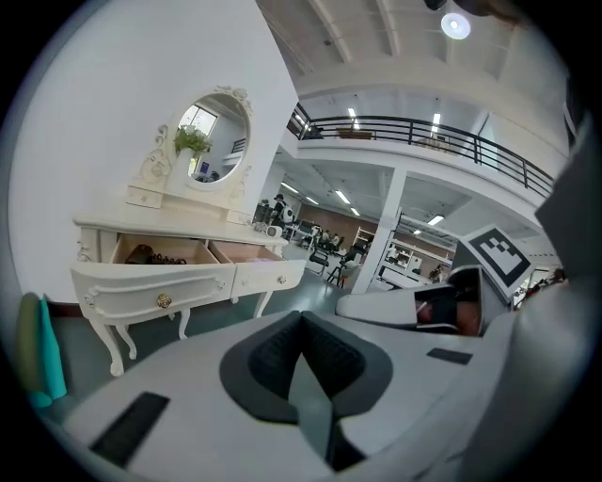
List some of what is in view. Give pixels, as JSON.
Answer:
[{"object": "open drawers", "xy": [160, 286]}]

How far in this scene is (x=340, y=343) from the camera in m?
0.065

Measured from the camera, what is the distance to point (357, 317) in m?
0.104

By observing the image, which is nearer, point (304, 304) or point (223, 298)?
point (223, 298)

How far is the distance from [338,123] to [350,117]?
0.343m

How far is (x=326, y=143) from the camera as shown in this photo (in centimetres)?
272.5

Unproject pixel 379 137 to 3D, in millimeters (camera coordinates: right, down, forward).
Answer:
(1677, -2092, 2374)

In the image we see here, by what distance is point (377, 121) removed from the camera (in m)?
2.372

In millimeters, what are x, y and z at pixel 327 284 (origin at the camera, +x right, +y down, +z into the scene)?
(528, 879, 2536)

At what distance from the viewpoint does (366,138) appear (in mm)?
2588

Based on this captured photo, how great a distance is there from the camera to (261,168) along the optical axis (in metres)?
1.019

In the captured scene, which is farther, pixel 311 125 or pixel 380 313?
pixel 311 125

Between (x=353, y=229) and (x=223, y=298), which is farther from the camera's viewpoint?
(x=353, y=229)

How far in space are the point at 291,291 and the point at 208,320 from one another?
1.154 m

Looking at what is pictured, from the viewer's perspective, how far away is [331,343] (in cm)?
7.1

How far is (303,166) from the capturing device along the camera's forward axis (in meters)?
3.810

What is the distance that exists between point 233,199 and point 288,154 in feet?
9.441

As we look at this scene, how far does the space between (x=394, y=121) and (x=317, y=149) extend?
1806 millimetres
